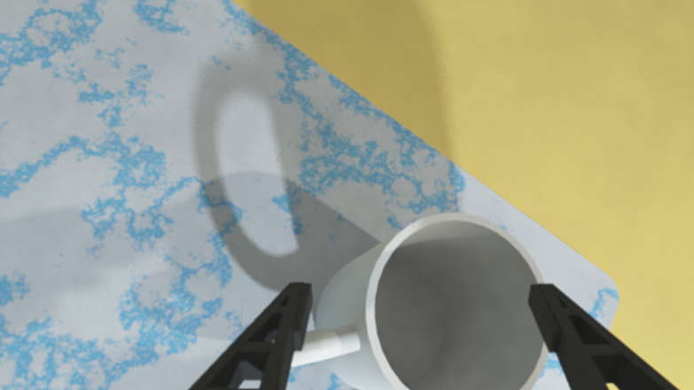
How far to the side of the end effector does the mug at x=434, y=320 lie in centimeters? Format: JSON Count left as positive. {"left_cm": -1.7}
How far to the side of the end effector does the spot at x=66, y=213 lie in centimeters? Format: JSON Count left as positive. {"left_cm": 16.1}
How far to the side of the end effector does the spot at x=485, y=147 lie in centimeters? Format: JSON Use signs: + is left. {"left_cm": -5.3}
How far to the side of the end effector does the spot at x=660, y=312 lie in centimeters? Format: JSON Count left as positive. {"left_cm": -17.1}
For alignment with the mug at x=434, y=320, how much vertical motion in the tool frame does the gripper need in centimeters? Format: JSON Use signs: + is down. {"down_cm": 8.6}
My camera shows the spot at x=660, y=312; should I move up or down in this frame to point straight at it? Format: JSON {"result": "down"}
Can you tell how far the mug at x=434, y=320 is from the camera in centimeters? Format: JSON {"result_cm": 26.6}
